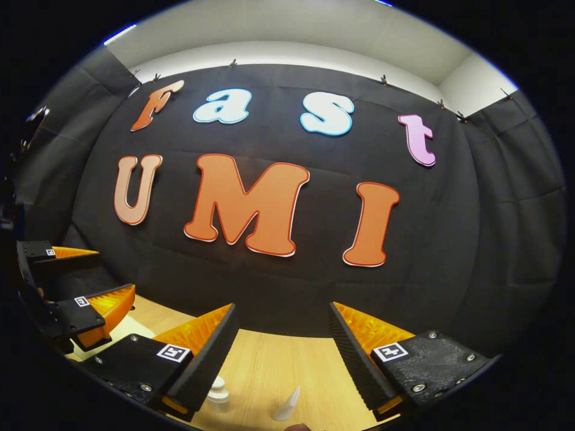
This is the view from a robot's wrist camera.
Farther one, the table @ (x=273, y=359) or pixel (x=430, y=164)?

pixel (x=430, y=164)

